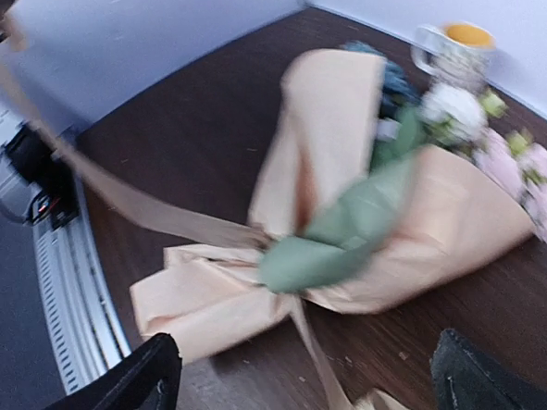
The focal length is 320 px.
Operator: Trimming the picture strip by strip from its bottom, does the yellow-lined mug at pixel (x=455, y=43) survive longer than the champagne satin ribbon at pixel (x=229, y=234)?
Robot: Yes.
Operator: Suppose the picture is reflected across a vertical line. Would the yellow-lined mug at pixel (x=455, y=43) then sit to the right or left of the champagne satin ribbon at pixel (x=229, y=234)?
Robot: Left.
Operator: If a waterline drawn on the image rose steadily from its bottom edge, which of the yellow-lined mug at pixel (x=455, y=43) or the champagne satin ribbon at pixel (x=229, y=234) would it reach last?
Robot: The yellow-lined mug.
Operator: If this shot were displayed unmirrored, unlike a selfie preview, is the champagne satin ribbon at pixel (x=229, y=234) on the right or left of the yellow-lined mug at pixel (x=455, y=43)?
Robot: Left.
